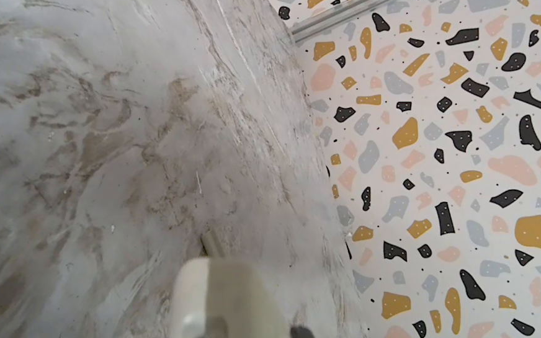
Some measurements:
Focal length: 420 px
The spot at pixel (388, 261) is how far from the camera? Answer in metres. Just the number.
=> 0.809
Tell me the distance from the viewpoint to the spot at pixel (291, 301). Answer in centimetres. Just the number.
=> 45.7
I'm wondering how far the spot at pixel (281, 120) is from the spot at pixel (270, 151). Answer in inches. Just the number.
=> 3.8
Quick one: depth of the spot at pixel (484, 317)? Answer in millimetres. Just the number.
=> 751
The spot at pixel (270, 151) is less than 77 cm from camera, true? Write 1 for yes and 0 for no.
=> 1
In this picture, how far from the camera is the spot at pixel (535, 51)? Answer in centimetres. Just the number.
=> 78.0
